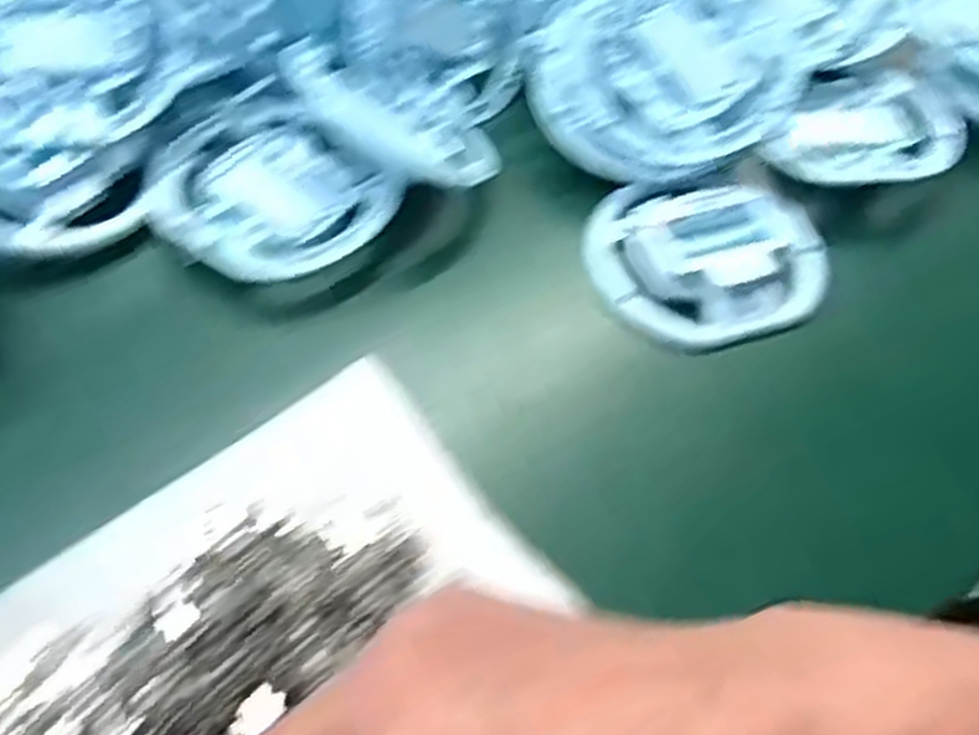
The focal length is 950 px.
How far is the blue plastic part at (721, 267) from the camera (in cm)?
43.4
